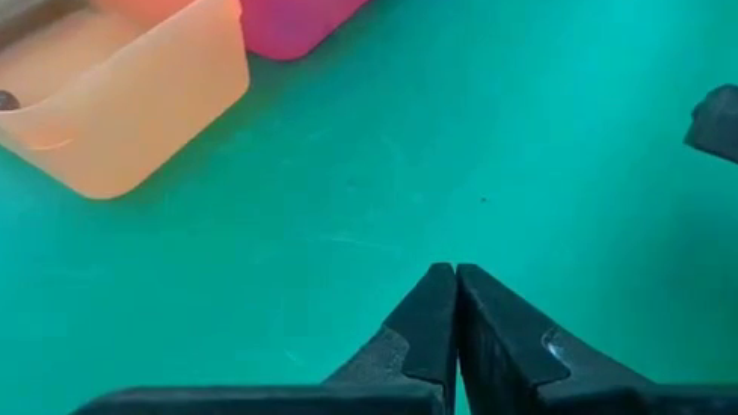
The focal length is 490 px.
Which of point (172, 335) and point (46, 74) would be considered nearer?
point (172, 335)

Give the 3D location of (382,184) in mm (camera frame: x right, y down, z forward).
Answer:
(8, -13, 275)

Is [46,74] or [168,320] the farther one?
[46,74]

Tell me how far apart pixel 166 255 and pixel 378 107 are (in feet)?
0.50

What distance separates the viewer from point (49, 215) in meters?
0.29

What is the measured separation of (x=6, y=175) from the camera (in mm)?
313

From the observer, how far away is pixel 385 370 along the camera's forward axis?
0.06m

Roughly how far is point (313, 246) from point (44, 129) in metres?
0.13

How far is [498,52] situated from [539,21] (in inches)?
2.05

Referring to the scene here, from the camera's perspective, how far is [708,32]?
339 millimetres

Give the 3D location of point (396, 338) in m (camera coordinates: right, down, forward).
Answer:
(0.004, 0.019, 0.071)

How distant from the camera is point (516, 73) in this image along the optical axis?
32.7 cm

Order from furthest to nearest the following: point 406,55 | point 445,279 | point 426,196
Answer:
point 406,55 → point 426,196 → point 445,279

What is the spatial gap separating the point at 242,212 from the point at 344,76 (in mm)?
124

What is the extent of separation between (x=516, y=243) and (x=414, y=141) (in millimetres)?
92

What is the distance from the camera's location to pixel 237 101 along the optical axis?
327 millimetres

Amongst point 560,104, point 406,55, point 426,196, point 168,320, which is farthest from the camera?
point 406,55

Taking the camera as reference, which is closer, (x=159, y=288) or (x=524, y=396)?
(x=524, y=396)

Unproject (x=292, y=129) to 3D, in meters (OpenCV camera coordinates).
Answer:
(-0.047, -0.049, 0.310)

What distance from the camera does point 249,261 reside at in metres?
0.25

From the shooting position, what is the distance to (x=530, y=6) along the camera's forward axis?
376mm

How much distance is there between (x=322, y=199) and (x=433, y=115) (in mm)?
93

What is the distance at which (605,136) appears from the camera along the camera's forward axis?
0.927ft
